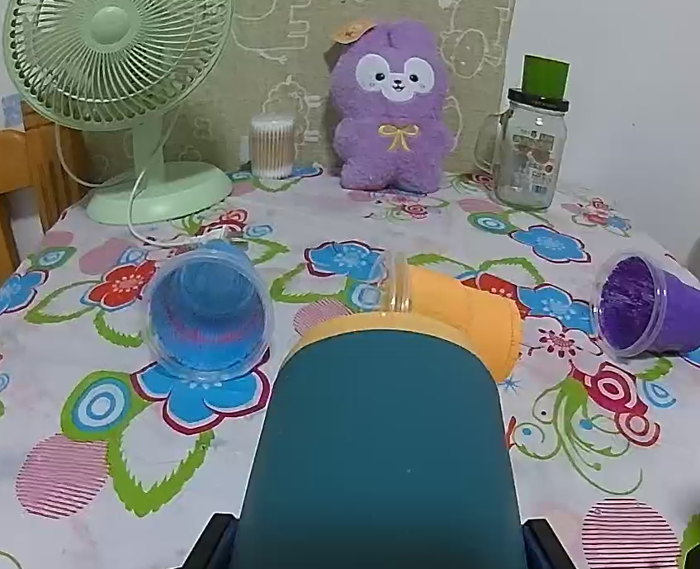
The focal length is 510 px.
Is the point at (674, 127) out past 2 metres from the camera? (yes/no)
no
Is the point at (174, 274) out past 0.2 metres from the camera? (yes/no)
yes
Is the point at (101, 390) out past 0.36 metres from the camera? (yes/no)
no
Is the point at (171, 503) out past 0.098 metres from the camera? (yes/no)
yes
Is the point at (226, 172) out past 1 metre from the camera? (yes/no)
no
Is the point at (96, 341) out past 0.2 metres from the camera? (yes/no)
yes
